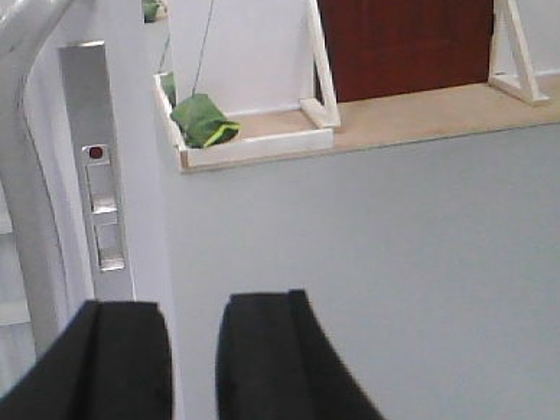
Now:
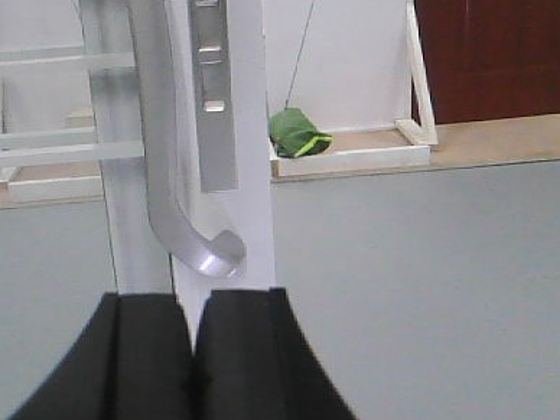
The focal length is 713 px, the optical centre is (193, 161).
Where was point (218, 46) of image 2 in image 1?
[113, 207]
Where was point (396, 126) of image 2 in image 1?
[300, 106]
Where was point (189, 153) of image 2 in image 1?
hidden
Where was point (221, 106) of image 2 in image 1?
[118, 263]
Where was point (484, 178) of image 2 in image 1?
[384, 158]
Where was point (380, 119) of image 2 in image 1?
[285, 99]
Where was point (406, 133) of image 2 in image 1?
[310, 114]
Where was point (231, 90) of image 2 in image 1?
[127, 245]
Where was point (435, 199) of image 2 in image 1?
[339, 184]
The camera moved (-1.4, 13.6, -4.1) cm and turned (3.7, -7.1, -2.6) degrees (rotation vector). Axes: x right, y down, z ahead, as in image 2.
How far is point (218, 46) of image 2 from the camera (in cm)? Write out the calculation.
Match in image 1: (113, 207)
Lens distortion: small
With the camera's turn undone = (113, 207) rotated by (-3.7, 7.1, 2.6) degrees = (198, 251)
Parallax in y = 251 - 46 = 205 px
Pixels from centre = 251 - 161 = 90 px
Depth = (focal length × move down - pixels from centre × move ahead) / parallax = (713 × 13.6 - 90 × (-4.1)) / 205 = (9696.8 - (-369)) / 205 = 10065.8 / 205 = 49.1 cm
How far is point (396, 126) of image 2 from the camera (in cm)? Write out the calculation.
Match in image 1: (300, 106)
Lens distortion: small
With the camera's turn undone = (300, 106) rotated by (-3.7, 7.1, 2.6) degrees = (394, 158)
Parallax in y = 158 - 126 = 32 px
Pixels from centre = 158 - 161 = -3 px
Depth = (focal length × move down - pixels from centre × move ahead) / parallax = (713 × 13.6 - (-3) × (-4.1)) / 32 = (9696.8 - 12.3) / 32 = 9684.5 / 32 = 302.6 cm
